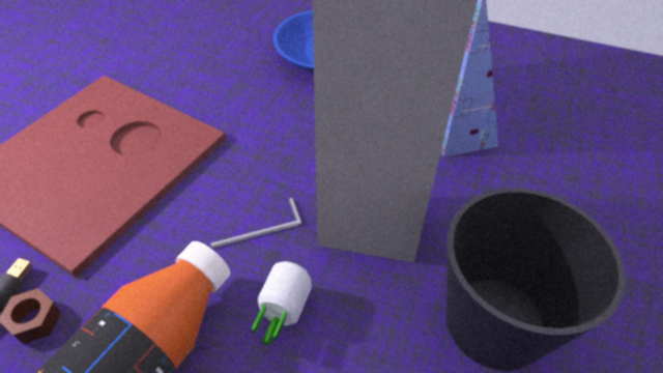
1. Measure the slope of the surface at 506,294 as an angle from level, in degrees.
0
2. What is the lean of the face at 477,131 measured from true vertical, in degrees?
0
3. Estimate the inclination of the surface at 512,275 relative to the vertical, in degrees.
10
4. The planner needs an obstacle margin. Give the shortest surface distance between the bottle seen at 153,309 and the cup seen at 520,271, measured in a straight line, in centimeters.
12
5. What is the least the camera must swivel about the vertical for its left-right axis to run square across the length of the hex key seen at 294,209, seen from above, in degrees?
71
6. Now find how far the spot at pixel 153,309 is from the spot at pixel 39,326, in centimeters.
9
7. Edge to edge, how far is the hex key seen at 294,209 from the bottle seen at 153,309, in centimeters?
2
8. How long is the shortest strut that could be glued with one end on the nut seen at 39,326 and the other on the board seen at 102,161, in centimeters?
2
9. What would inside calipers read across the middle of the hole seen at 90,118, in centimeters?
2
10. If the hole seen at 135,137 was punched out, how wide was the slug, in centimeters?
4
